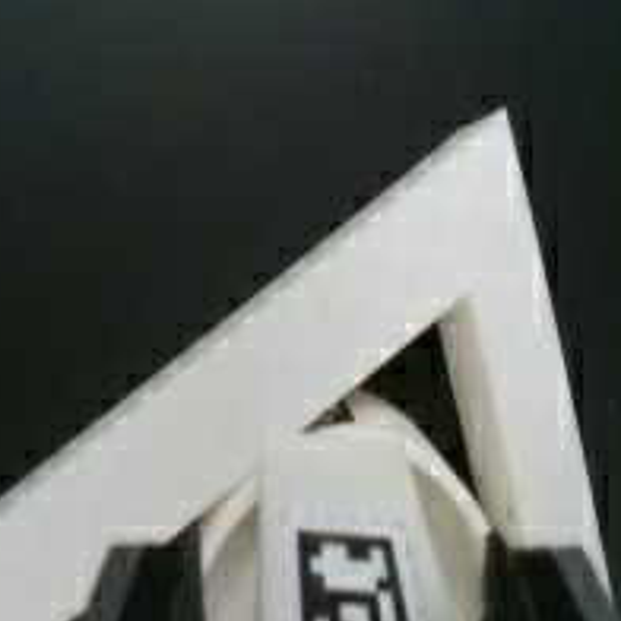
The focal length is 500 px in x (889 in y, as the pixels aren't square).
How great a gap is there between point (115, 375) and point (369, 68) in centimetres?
9.0

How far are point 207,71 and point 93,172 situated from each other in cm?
3.6

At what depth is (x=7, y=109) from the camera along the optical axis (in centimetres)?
13.9

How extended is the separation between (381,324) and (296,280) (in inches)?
0.88

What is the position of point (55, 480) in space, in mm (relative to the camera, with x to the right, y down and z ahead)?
(-59, 22, 115)

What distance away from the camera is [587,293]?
0.163 m

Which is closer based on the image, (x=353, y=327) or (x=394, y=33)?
(x=353, y=327)

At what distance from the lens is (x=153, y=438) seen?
0.118 m

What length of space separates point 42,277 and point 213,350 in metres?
0.058

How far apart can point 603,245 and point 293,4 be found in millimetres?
108

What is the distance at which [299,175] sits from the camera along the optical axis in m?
0.150

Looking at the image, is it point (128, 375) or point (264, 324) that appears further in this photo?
point (128, 375)

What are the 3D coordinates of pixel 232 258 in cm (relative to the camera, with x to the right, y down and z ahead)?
(-2.3, -0.9, 14.8)

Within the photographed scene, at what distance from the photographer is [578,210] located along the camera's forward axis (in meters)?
0.161

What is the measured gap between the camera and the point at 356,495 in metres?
0.107

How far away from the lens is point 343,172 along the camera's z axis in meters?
0.151

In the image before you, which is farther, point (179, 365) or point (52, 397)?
point (52, 397)

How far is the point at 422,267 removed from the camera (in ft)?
0.410

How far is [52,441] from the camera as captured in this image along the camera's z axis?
144 millimetres

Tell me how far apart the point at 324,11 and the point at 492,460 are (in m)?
0.087

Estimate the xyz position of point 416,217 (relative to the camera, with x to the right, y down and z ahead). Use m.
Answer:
(0.026, -0.013, 0.125)
